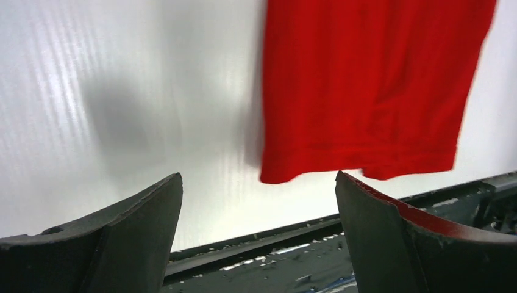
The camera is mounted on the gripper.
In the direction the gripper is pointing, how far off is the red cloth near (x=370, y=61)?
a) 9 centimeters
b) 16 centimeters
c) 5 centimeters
a
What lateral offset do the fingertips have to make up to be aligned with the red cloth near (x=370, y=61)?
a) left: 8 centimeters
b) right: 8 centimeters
b
